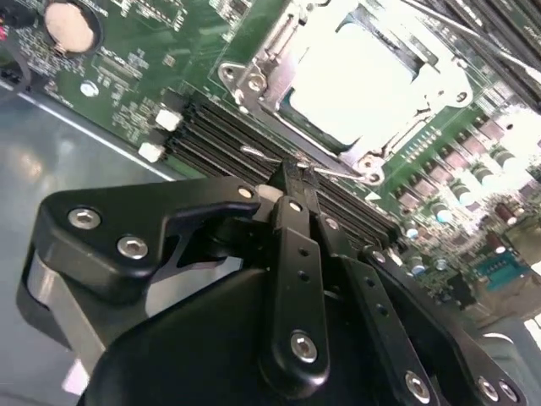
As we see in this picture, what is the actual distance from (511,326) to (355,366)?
180 mm

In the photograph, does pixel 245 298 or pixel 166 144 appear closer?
pixel 245 298

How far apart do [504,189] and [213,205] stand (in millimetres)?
170

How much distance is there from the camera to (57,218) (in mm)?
67

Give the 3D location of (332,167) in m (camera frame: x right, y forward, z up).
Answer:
(0.034, 0.181, 0.018)

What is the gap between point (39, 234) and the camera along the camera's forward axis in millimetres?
68

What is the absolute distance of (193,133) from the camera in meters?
0.170

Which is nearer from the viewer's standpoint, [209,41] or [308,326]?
[308,326]

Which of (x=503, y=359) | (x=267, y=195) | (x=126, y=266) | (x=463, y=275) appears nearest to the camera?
(x=126, y=266)

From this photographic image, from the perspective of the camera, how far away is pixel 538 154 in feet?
0.561

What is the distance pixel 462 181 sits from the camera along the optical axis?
0.182 m

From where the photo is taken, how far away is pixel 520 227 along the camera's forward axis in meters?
0.195

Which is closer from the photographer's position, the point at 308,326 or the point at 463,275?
the point at 308,326

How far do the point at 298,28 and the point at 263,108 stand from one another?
0.124ft

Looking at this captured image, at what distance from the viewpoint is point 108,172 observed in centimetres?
17.2

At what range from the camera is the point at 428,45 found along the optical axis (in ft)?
0.468

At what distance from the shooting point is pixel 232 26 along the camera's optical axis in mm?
144

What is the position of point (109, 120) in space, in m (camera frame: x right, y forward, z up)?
(-0.082, 0.172, 0.042)

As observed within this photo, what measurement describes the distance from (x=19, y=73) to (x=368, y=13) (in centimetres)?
15.7

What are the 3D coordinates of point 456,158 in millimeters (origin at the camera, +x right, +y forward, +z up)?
(94, 167, 22)

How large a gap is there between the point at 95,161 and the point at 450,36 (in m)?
0.176

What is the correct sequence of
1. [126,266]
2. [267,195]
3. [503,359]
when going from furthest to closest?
[503,359]
[267,195]
[126,266]
